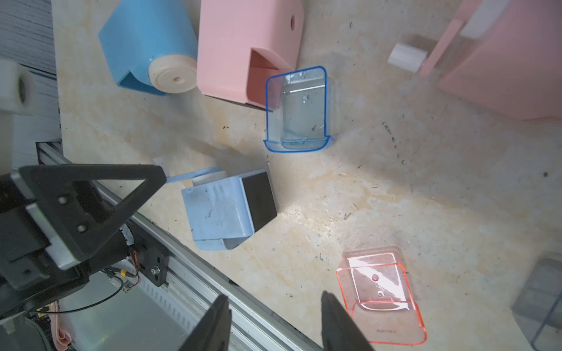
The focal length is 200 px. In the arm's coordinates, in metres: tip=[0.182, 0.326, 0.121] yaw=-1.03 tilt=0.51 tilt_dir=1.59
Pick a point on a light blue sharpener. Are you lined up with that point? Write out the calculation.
Light blue sharpener: pixel (229, 204)
Going straight down, the gripper lands at: (327, 220)
Gap right in the picture ≈ -0.073 m
Gap up in the picture ≈ 0.020 m
Picture right, in the arm's axes = (cos(yaw), sin(yaw)) = (cos(-1.03), sin(-1.03)) = (0.515, -0.857)
Picture up, in the arm's axes = (-sin(yaw), cos(yaw)) = (0.857, 0.515)
Move = gap right × picture right + gap up × picture up = -0.073 × (0.515, -0.857) + 0.020 × (0.857, 0.515) = (-0.020, 0.073) m
Goal = tip + move = (0.182, 0.326) + (-0.020, 0.073) = (0.162, 0.399) m
Length of the move = √((-0.020)² + 0.073²) = 0.076 m
Lined up (within 0.02 m)? 0.076 ≥ 0.02, so no
